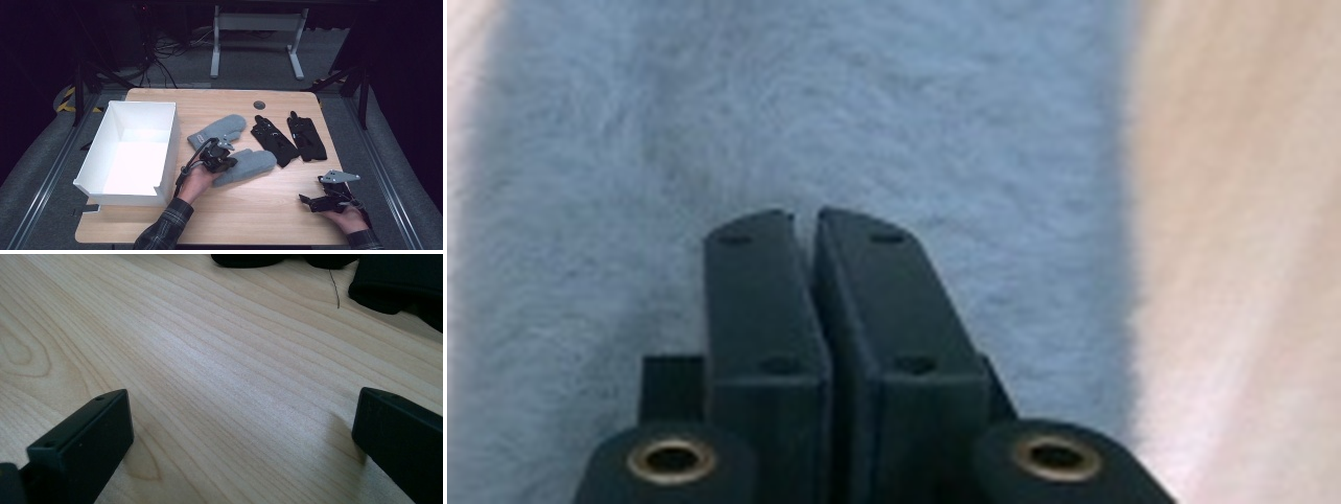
Relative to the camera, the mitten at (x=868, y=59) sits at a depth of 6 in.
Between the surface at (x=1139, y=69) and the surface at (x=1219, y=434), the lens is nearest to the surface at (x=1219, y=434).
The distance between the lens and the surface at (x=510, y=378) is 5 in.
Going straight from the surface at (x=730, y=234) to the mitten at (x=868, y=59) covers 2 in.
Measured point to point, the surface at (x=1139, y=69) and the surface at (x=1219, y=434) are 3 in apart.
